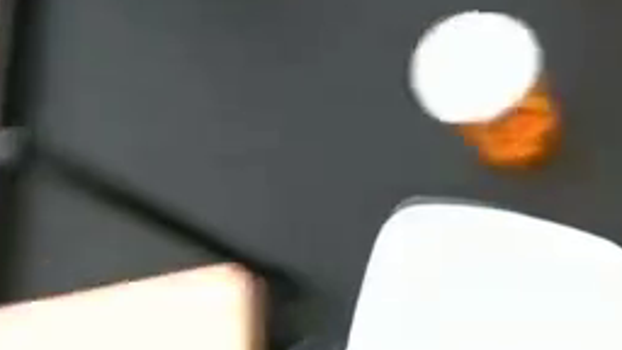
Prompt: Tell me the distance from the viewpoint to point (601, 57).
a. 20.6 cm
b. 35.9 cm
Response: b

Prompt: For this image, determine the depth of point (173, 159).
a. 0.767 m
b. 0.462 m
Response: b

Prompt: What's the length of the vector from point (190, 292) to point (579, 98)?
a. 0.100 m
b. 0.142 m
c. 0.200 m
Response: c

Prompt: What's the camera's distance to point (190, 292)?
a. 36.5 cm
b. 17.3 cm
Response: a

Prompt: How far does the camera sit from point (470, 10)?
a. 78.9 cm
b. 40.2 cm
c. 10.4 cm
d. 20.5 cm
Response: b

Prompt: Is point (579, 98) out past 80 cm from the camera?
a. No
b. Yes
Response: a

